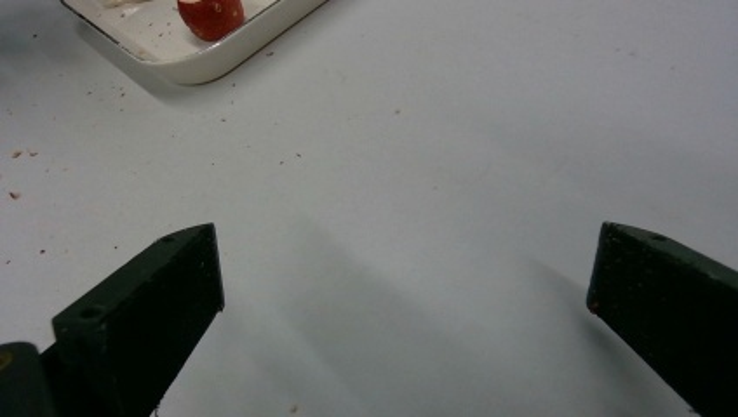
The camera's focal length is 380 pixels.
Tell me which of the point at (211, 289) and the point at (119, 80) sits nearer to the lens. The point at (211, 289)
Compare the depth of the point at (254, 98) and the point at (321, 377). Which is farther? The point at (254, 98)
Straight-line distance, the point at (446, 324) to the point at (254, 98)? 129 mm
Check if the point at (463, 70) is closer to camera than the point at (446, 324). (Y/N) N
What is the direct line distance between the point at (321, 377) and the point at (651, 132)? 134 mm
